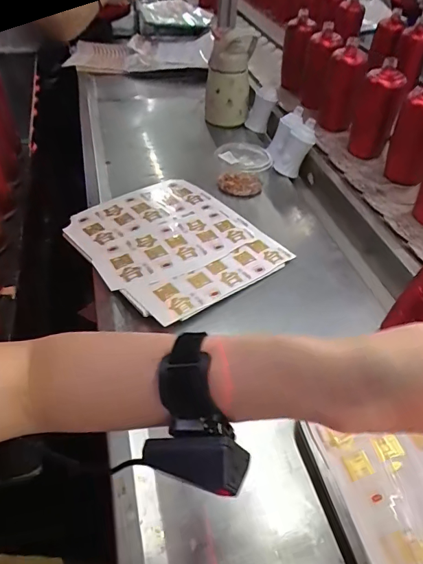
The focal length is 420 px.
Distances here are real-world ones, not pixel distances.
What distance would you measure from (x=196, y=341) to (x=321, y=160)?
2.443 ft

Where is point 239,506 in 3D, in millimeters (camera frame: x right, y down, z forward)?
(27, 220, 412)

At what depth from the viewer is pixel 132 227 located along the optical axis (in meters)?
0.696

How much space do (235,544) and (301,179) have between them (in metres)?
0.756

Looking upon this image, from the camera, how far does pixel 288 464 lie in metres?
0.444

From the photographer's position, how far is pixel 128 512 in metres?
0.391

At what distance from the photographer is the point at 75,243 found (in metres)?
0.655

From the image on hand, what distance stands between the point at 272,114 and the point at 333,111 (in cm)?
15.5

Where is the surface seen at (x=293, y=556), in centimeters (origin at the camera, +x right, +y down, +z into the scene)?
(7.5, 25.2, 38.6)

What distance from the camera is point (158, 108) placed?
116.9 centimetres

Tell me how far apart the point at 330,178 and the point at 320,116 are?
0.800 feet

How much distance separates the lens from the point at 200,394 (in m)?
0.277

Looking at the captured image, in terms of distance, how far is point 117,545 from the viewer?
1.229 ft

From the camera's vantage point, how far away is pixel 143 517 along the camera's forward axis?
39.2cm

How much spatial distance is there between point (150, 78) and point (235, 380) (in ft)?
3.815

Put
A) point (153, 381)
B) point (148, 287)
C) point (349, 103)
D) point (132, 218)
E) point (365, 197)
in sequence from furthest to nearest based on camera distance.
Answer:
point (349, 103) → point (365, 197) → point (132, 218) → point (148, 287) → point (153, 381)

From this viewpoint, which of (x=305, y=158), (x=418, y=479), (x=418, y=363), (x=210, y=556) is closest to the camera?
(x=418, y=363)

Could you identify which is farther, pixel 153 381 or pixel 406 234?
pixel 406 234

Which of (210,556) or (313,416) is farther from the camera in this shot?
(210,556)

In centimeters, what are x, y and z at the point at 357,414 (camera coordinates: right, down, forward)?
(8.6, 7.8, 24.8)

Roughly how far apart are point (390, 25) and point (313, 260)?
0.938m

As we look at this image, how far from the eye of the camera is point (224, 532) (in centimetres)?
39.6

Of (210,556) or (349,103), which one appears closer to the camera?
(210,556)
